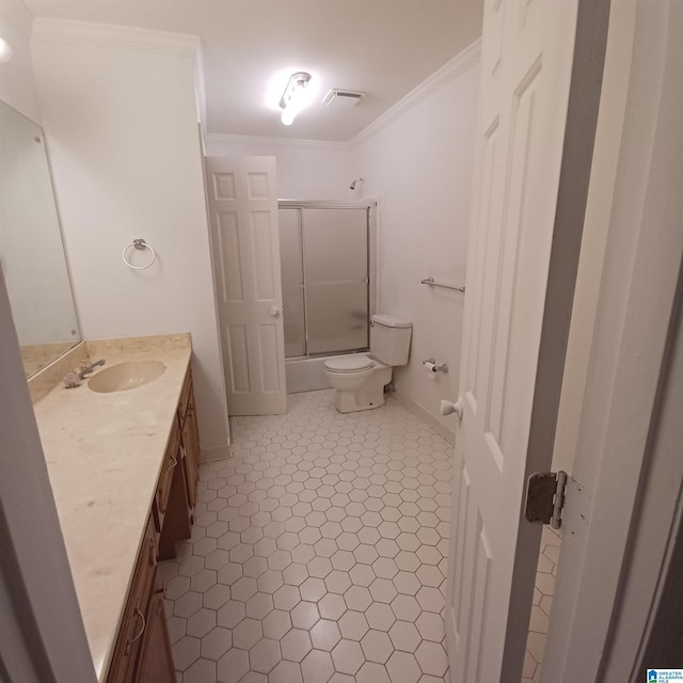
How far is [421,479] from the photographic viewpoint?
231cm

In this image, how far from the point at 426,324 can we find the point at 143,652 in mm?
2536

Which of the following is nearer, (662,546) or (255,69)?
(662,546)

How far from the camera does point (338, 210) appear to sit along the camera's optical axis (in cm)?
364

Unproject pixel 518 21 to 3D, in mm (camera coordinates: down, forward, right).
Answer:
(-581, 684, 321)

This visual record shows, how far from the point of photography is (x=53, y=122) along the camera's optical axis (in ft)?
6.24

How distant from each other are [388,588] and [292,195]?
3613mm

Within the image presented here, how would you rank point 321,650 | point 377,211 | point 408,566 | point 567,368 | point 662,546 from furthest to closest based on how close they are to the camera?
point 377,211 → point 408,566 → point 321,650 → point 567,368 → point 662,546

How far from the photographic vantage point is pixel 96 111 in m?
1.94

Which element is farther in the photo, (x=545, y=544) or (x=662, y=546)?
(x=545, y=544)

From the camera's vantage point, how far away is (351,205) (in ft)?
12.0

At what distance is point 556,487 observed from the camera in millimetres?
562

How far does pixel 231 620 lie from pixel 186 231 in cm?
194

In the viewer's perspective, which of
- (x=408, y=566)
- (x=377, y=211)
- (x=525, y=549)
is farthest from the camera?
(x=377, y=211)

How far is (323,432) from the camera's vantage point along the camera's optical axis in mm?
2906

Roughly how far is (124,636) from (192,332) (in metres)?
1.82

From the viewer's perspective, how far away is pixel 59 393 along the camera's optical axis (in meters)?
1.66

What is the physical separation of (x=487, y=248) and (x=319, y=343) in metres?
3.02

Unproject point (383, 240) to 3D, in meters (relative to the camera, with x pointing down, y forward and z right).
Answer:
(-0.95, 3.53, 0.40)

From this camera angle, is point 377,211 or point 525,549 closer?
point 525,549

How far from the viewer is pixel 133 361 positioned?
209 cm

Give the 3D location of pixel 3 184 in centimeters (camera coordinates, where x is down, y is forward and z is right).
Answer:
(-63, 151, -135)

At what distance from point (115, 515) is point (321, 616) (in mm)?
1002
